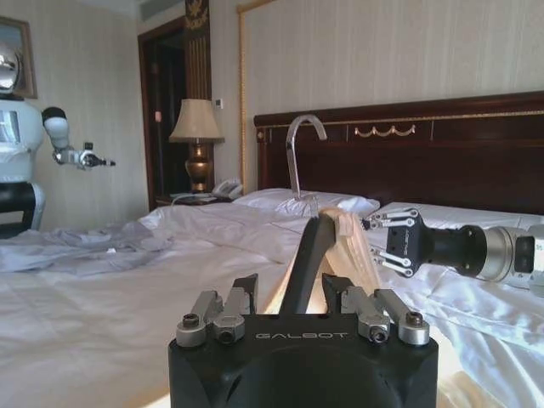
Prompt: distance from camera to pixel (350, 52) (centimeters)? Round it. Leave out the unit.
Response: 197

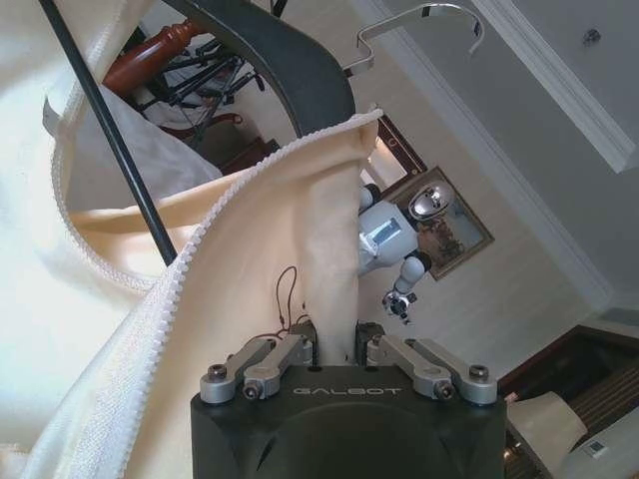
Prompt: distance from camera to pixel (438, 132) (centimeters)? Round it. Leave out the unit.
Response: 345

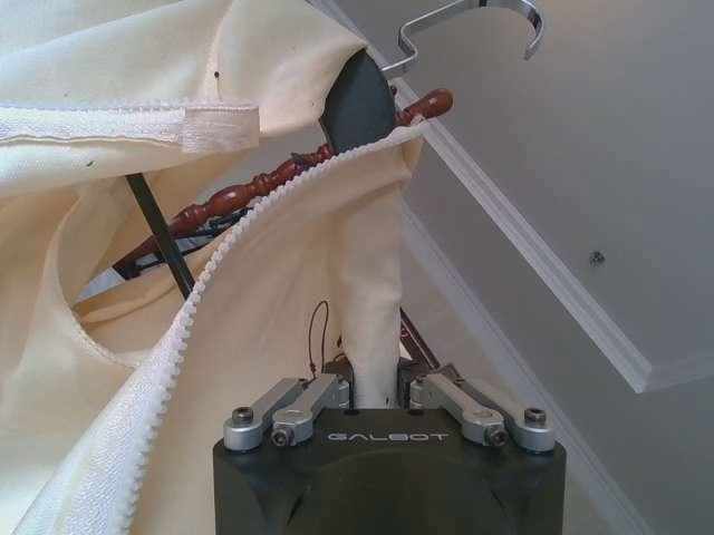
Prompt: distance from camera to pixel (430, 265) (centimeters)? Round it. Leave out the unit.
Response: 387

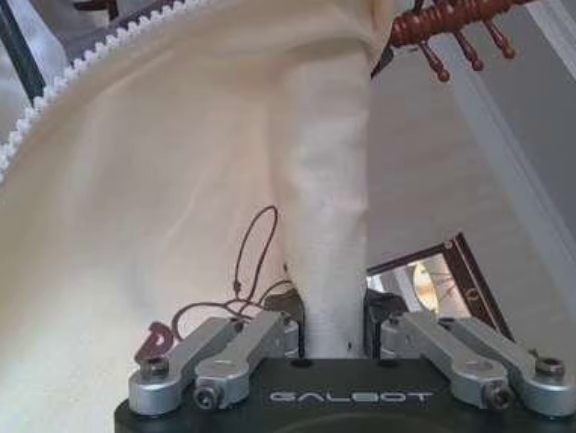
Prompt: distance from camera to pixel (525, 304) (centimeters)? Round it. Leave out the unit.
Response: 346

